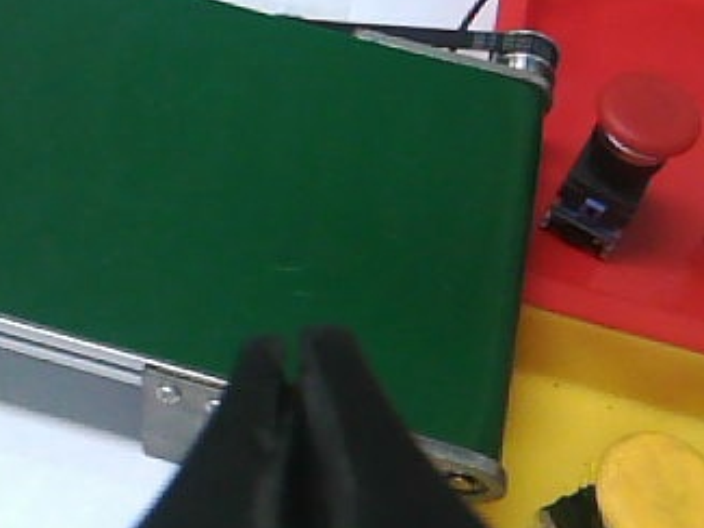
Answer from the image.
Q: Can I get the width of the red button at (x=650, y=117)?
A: Something like 1.5 inches.
